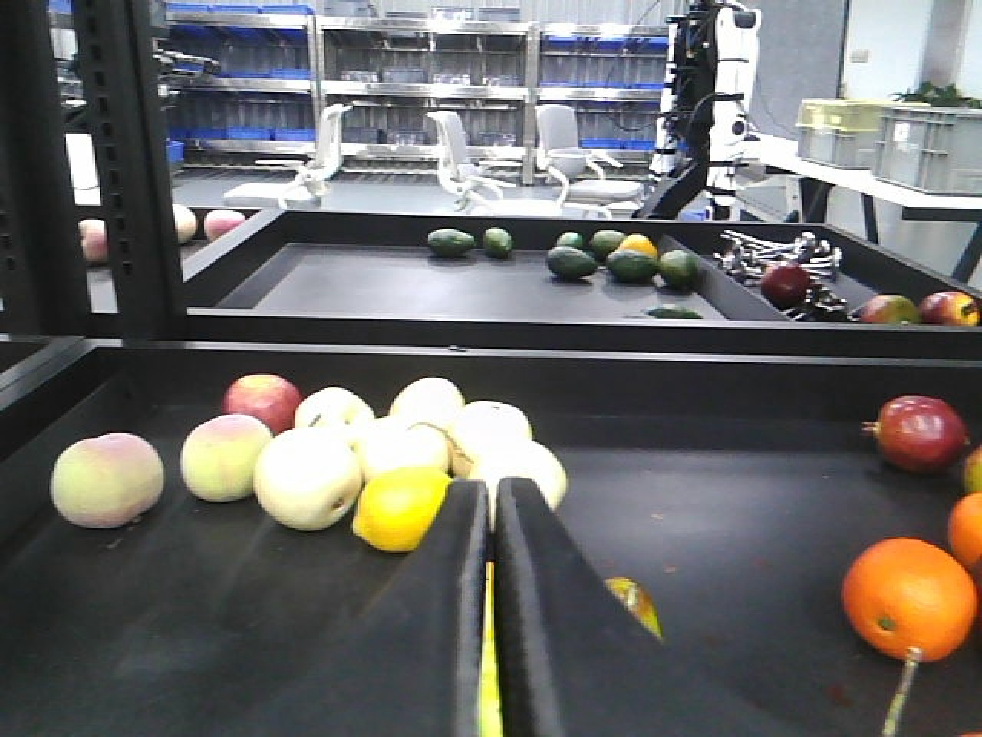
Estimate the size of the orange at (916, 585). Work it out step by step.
Physical span ≈ 8.1 cm
Edges: (883, 653), (936, 546)
Span in pixels = √((936 - 883)² + (653 - 546)²) = 119 px
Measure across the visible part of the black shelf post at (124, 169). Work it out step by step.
Physical span ≈ 7.9 cm
Edges: (99, 172), (168, 164)
Span in pixels = √((168 - 99)² + (172 - 164)²) = 69 px
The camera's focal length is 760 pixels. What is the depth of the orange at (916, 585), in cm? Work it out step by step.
Distance from the camera = focal length · physical span / span in pixels = 760 · 8.1 / 119 = 51.7 cm
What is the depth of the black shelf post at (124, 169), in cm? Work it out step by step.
Distance from the camera = focal length · physical span / span in pixels = 760 · 7.9 / 69 = 87.0 cm
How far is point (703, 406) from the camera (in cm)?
86.2
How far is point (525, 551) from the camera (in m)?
0.09
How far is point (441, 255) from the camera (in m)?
1.55
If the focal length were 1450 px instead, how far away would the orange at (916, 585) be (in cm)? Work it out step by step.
Distance from the camera = focal length · physical span / span in pixels = 1450 · 8.1 / 119 = 98.7 cm
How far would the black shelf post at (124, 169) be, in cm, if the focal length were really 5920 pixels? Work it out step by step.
Distance from the camera = focal length · physical span / span in pixels = 5920 · 7.9 / 69 = 677.8 cm
